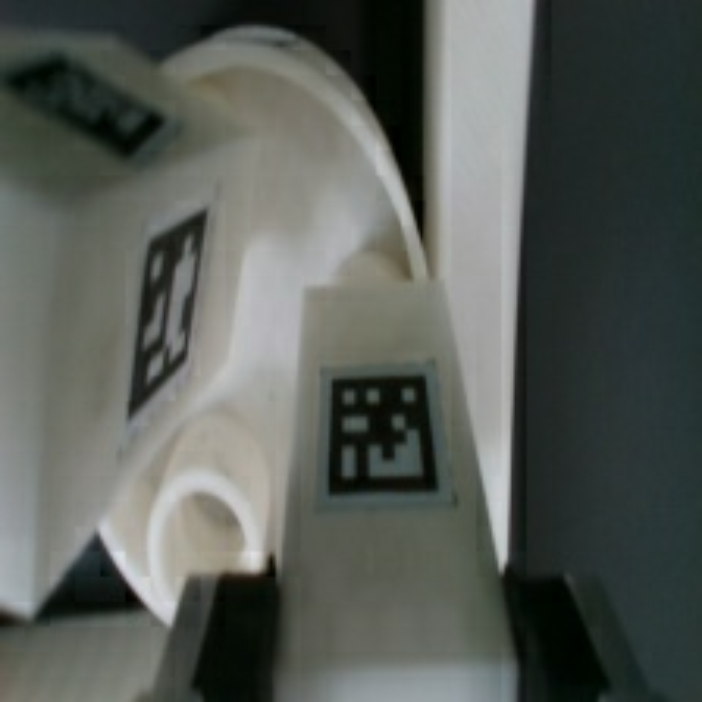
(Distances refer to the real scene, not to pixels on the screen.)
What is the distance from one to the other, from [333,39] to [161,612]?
10.8 centimetres

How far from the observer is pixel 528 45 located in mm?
114

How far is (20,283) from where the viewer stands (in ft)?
0.211

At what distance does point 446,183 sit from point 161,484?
0.320 ft

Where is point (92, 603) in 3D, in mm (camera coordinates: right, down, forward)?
(-99, 55, 187)

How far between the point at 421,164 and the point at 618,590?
0.122 m

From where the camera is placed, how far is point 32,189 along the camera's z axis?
0.207 ft

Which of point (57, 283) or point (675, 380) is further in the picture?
point (675, 380)

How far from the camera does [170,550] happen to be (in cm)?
15.4

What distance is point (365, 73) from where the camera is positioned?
144mm

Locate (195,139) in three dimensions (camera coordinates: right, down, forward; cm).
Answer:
(-3.2, -2.3, 10.0)

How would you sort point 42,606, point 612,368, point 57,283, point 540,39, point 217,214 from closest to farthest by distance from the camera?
point 57,283
point 217,214
point 540,39
point 612,368
point 42,606

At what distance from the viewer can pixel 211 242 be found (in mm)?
112

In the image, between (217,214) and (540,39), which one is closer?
(217,214)

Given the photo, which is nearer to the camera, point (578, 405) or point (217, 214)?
point (217, 214)

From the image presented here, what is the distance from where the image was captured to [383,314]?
0.102m

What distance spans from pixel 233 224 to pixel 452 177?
0.055m

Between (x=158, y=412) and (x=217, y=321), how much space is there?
0.085 feet

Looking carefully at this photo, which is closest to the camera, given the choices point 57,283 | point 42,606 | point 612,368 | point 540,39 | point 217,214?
point 57,283

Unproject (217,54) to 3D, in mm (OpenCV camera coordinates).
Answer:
(-32, -37, 114)

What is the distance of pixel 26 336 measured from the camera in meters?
0.066

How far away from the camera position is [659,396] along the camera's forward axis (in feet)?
0.558

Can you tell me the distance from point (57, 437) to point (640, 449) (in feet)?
0.580
